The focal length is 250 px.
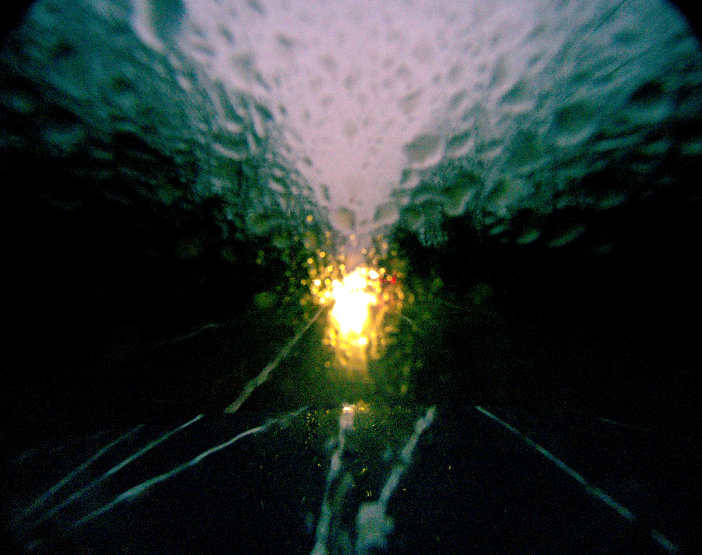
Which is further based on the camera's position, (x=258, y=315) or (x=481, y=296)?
(x=481, y=296)

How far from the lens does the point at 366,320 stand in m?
9.65

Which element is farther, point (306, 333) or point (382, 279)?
point (382, 279)

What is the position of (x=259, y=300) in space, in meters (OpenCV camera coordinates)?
(-7.85, 2.00, 21.37)

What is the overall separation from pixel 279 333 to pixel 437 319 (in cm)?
588

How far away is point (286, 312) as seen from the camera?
13153 millimetres

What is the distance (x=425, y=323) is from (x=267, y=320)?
21.5 ft

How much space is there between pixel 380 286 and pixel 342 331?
17.6m

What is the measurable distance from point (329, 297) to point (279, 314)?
8.25m

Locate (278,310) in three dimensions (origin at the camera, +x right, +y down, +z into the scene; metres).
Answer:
(-4.06, 1.84, 14.01)

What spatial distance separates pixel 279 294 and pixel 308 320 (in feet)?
65.4

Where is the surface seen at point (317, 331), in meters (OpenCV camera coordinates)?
(-1.07, 1.70, 7.92)

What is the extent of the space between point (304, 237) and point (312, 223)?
12.0 ft

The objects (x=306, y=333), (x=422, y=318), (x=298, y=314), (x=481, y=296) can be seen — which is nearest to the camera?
(x=306, y=333)

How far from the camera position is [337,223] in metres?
71.9

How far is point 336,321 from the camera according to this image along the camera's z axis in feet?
31.1

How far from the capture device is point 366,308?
42.7ft

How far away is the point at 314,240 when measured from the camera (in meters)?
46.2

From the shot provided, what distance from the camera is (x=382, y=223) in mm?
71370

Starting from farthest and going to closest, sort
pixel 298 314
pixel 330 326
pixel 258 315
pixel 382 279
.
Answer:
pixel 382 279 > pixel 258 315 > pixel 298 314 > pixel 330 326

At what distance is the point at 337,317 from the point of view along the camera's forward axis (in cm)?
1037

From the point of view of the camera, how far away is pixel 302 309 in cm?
1433

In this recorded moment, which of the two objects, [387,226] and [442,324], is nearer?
[442,324]
